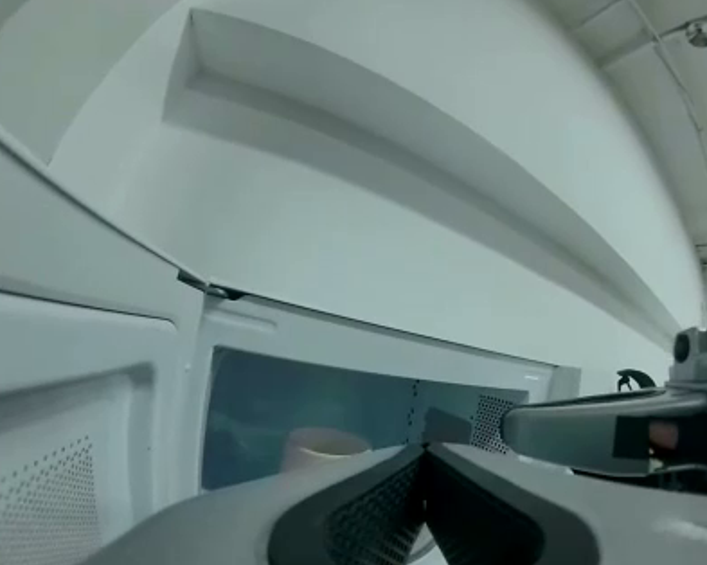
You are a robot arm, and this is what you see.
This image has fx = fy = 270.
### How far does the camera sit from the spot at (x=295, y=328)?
0.172 metres

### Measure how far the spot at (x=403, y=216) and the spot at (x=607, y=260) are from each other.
0.842 metres

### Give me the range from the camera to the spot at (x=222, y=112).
0.533 metres

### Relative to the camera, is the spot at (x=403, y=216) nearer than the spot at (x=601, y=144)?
Yes

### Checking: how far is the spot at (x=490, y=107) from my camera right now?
0.537 metres

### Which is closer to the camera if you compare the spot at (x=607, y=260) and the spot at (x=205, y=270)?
The spot at (x=205, y=270)

